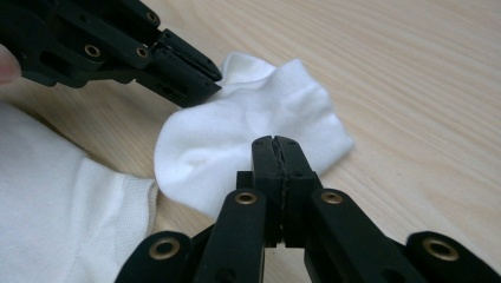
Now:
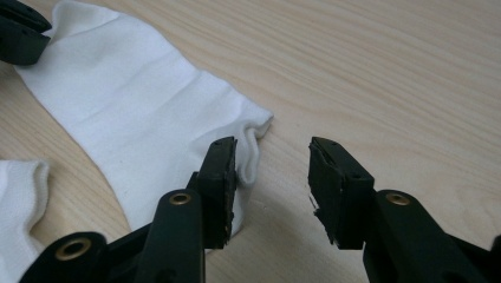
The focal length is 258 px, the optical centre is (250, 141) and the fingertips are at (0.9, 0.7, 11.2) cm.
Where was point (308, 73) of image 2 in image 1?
[410, 118]
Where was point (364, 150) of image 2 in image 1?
[475, 213]
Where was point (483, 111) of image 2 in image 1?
out of view
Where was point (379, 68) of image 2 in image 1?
[491, 119]
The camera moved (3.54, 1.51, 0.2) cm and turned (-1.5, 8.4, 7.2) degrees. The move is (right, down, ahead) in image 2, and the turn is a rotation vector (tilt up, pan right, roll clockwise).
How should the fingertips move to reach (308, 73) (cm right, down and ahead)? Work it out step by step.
Match in image 1: (410, 118)
Lens distortion: small
With the camera's turn undone = (410, 118) rotated by (1.5, -8.4, -7.2) degrees = (358, 97)
Disparity in x = 358 - 308 = 50 px
Pixels from centre = 358 - 250 = 108 px
Depth = (focal length · move right - pixels from centre · move ahead) / disparity = (258 · 3.54 - 108 · 0.2) / 50 = (913.32 - 21.6) / 50 = 891.72 / 50 = 17.8 cm
Right of the camera = (x - centre x) · depth / focal length = (308 - 250) · 17.8 / 258 = 4.0 cm
Down from the camera = (y - centre y) · depth / focal length = (73 - 141) · 17.8 / 258 = -4.7 cm
Offset = (right, down, depth) - fingertips = (4.0, -4.7, 17.8) - (0.9, 0.7, 11.2) = (3.1, -5.4, 6.6) cm
Between the fingers? no
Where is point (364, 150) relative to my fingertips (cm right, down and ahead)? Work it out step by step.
Match in image 1: (475, 213)
Lens distortion: small
With the camera's turn undone = (475, 213) rotated by (1.5, -8.4, -7.2) degrees = (420, 175)
Disparity in x = 420 - 364 = 56 px
Pixels from centre = 420 - 250 = 170 px
Depth = (focal length · move right - pixels from centre · move ahead) / disparity = (258 · 3.54 - 170 · 0.2) / 56 = (913.32 - 34) / 56 = 879.32 / 56 = 15.7 cm
Right of the camera = (x - centre x) · depth / focal length = (364 - 250) · 15.7 / 258 = 6.9 cm
Down from the camera = (y - centre y) · depth / focal length = (150 - 141) · 15.7 / 258 = 0.5 cm
Offset = (right, down, depth) - fingertips = (6.9, 0.5, 15.7) - (0.9, 0.7, 11.2) = (6.0, -0.2, 4.5) cm
Between the fingers? no
